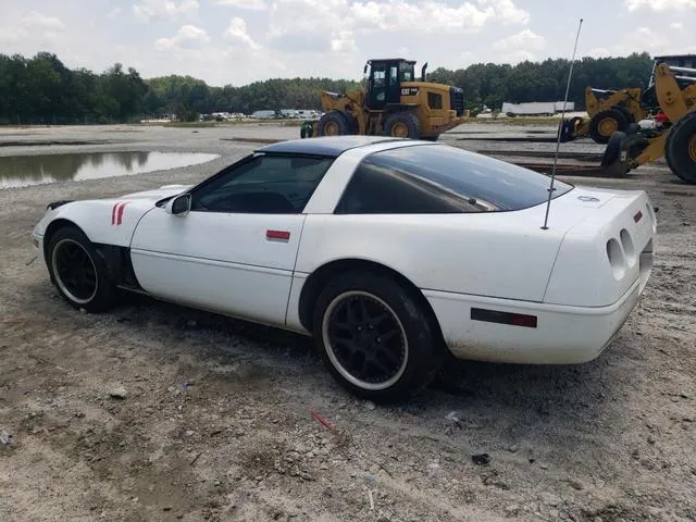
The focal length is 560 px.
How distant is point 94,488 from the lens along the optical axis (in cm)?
233

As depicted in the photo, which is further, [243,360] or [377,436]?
[243,360]

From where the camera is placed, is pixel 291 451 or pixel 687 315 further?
pixel 687 315

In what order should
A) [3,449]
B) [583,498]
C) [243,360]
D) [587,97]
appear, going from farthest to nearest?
[587,97] > [243,360] > [3,449] > [583,498]

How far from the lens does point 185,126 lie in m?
55.7

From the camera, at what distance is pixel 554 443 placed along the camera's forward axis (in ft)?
8.39

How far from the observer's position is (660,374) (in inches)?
124

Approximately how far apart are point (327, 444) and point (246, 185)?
1683mm

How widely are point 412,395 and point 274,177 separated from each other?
1538 mm

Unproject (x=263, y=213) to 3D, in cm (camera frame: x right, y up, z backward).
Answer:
(-50, 28, -328)

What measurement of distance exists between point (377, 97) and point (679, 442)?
18046mm

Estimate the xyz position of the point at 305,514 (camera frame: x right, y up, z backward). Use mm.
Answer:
(-167, -985, -2156)

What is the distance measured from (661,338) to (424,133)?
16.9 m

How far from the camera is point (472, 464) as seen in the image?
243cm

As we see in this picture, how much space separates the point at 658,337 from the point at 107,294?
12.5 ft

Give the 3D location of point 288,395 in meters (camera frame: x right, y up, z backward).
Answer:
(-0.32, -0.73, -3.04)

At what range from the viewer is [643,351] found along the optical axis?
11.2 ft

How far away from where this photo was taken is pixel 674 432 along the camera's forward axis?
2600mm

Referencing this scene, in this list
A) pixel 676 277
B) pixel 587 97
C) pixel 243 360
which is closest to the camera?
pixel 243 360

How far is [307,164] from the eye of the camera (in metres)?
3.30

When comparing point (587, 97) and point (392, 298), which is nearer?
point (392, 298)

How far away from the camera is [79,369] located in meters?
3.36

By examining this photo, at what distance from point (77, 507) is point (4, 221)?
6.59m
